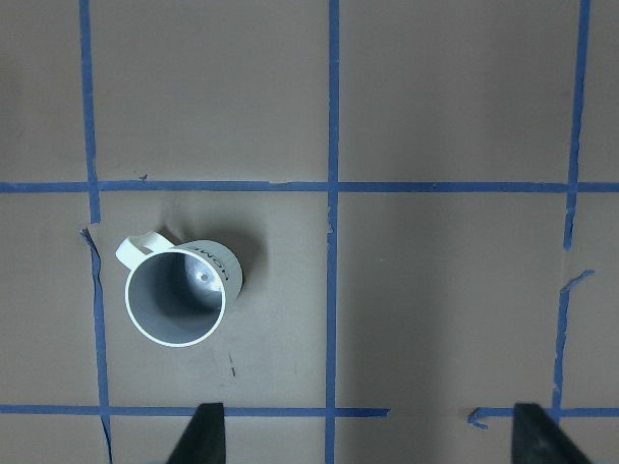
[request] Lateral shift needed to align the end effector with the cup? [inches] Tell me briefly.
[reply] 7 in left or so.
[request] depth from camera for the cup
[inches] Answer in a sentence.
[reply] Its depth is about 19 in.
